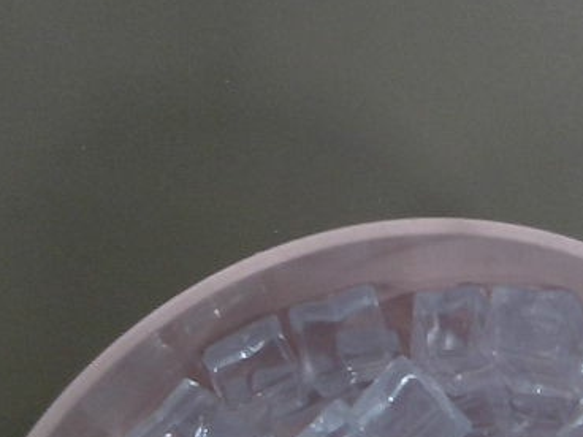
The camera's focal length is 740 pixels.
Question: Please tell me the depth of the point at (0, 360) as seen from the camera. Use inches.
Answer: 9.6 inches.

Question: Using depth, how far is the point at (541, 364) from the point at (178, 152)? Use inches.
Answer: 5.3 inches.

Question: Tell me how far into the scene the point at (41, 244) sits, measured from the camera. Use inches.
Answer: 9.8 inches.

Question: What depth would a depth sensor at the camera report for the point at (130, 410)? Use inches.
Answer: 7.4 inches.

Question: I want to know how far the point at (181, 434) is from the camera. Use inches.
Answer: 7.7 inches.

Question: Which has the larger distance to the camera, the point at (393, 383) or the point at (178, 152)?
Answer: The point at (178, 152).

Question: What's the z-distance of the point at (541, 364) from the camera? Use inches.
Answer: 7.5 inches.

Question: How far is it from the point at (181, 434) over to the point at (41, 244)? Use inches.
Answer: 3.5 inches.

